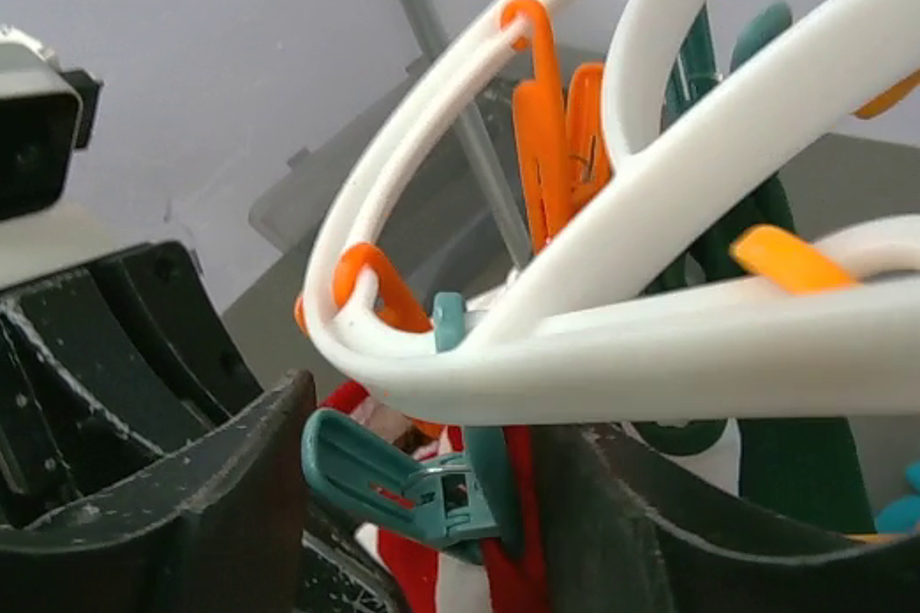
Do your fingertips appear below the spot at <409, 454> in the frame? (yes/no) no
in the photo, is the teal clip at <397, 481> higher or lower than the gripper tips lower
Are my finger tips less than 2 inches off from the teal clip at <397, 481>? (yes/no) yes
